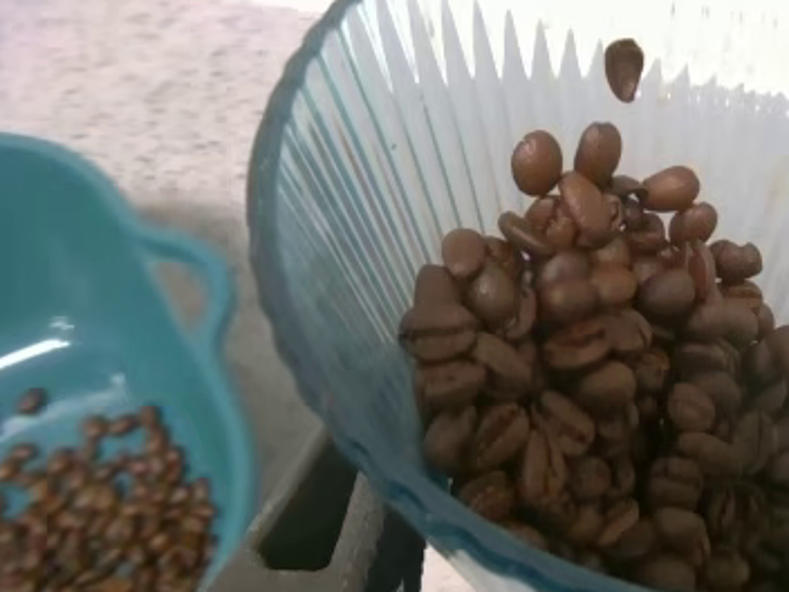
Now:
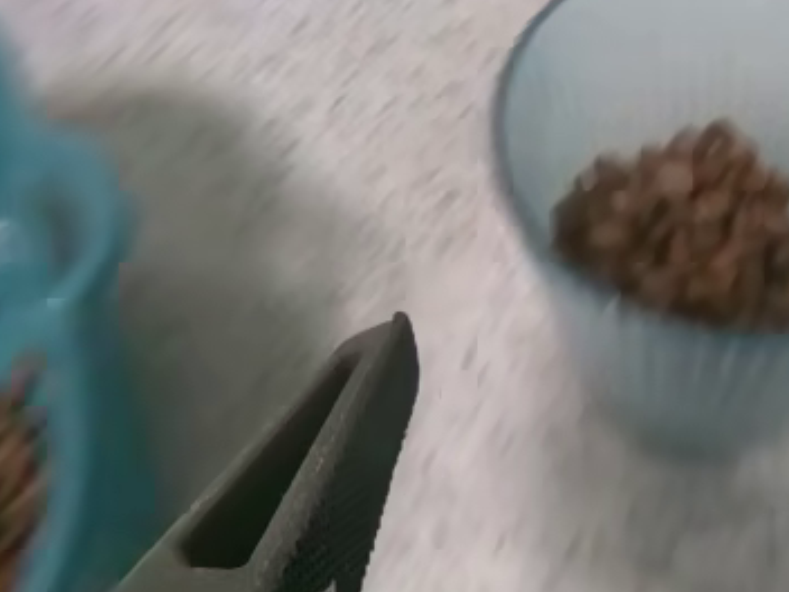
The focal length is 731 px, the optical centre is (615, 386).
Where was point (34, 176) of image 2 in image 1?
[149, 263]
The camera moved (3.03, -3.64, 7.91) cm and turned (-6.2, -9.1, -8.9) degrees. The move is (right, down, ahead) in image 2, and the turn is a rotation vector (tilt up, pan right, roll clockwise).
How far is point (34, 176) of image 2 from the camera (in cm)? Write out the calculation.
Match in image 1: (149, 263)
Lens distortion: too large to triangulate
Estimated depth ≈ 16.2 cm
